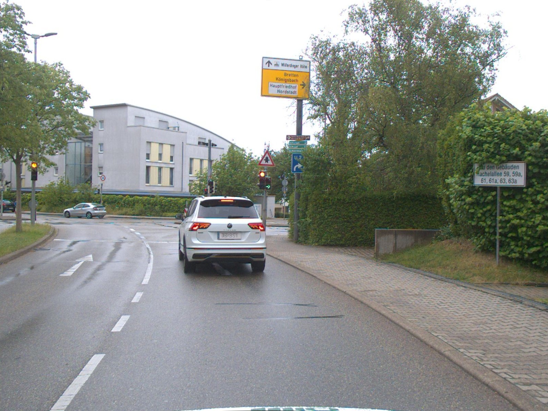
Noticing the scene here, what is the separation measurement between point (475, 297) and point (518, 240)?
2.50 m

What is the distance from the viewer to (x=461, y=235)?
13.6 metres

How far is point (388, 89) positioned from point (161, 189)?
54.2 metres

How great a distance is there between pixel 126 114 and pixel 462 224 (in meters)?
59.4

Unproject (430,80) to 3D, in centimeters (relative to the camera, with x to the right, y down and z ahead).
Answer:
(530, -406, 1885)

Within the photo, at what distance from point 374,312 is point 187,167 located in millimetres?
65858

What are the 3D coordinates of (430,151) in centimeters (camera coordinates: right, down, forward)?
(503, -165, 1779)

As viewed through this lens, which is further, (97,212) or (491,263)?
(97,212)

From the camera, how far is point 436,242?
13.9m

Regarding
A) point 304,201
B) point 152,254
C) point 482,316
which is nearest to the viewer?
point 482,316

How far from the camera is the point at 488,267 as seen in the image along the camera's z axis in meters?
10.8

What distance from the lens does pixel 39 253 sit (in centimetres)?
1586

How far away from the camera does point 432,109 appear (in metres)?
19.6

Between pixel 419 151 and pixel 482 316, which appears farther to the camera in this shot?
pixel 419 151

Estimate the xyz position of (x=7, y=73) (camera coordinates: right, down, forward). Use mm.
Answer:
(-7115, -3357, 14623)

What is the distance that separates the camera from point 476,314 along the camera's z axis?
7.61 meters

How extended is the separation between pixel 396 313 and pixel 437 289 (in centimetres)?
216

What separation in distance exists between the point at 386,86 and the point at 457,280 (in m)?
11.3

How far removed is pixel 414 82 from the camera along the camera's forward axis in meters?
18.7

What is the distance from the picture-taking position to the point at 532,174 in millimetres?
10440

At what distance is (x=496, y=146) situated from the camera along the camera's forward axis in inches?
423

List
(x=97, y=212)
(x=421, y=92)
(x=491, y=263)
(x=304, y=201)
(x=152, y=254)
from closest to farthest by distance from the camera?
1. (x=491, y=263)
2. (x=152, y=254)
3. (x=421, y=92)
4. (x=304, y=201)
5. (x=97, y=212)

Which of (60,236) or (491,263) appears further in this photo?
(60,236)
